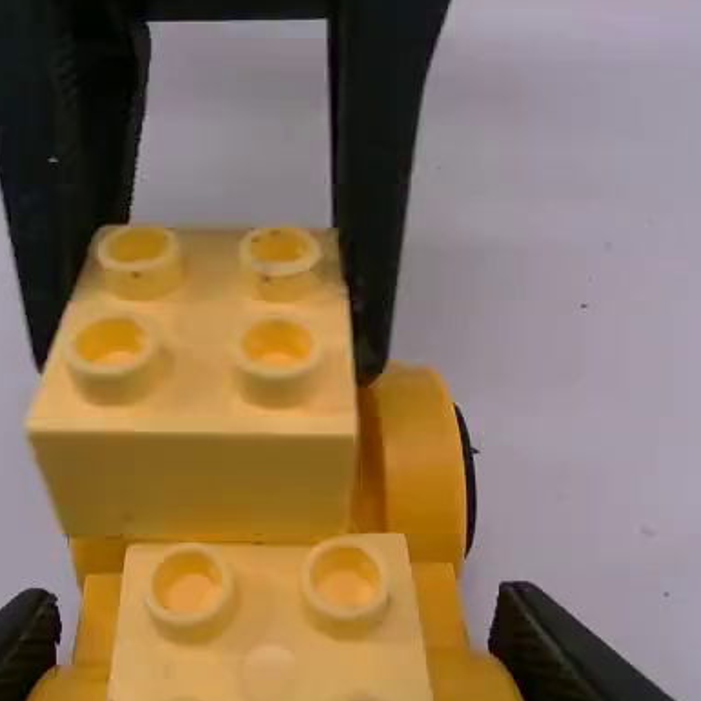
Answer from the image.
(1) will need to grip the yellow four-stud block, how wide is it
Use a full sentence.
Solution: The estimated width of the yellow four-stud block is 3.2 cm.
